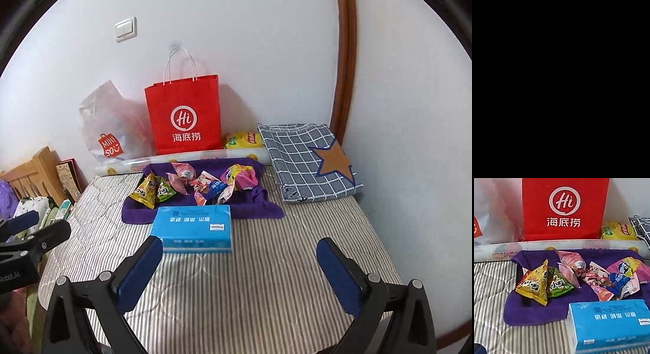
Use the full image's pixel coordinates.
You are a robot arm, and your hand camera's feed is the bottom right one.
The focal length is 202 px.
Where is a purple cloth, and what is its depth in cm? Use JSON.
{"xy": [534, 312], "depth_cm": 38.1}
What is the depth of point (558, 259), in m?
0.535
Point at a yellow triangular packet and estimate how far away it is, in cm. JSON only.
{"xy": [534, 283], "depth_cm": 39.9}
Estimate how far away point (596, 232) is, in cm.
57.8
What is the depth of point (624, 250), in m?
0.561
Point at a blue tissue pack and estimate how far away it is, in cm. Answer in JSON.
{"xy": [611, 325], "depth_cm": 33.0}
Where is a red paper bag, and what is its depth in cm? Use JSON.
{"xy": [565, 196], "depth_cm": 49.4}
